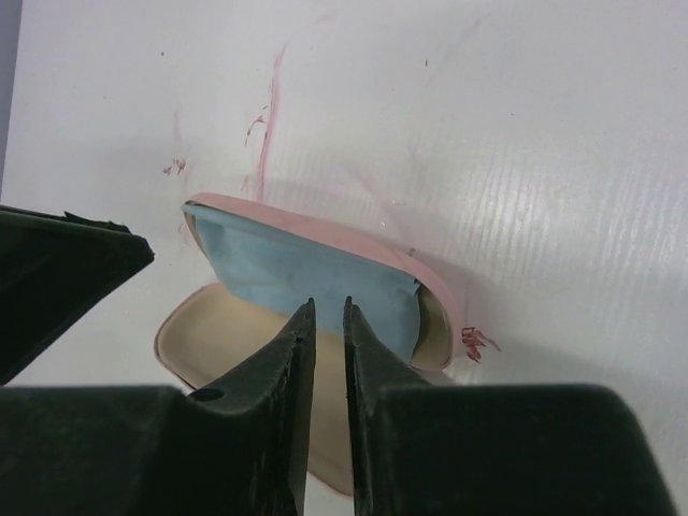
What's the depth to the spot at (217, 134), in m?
Approx. 0.275 metres

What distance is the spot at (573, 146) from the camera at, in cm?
Approx. 16.4 centimetres

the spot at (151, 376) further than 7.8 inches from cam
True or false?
True

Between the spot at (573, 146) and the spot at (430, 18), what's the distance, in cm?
Approx. 9.1 centimetres

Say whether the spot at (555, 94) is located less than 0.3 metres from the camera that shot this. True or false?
True

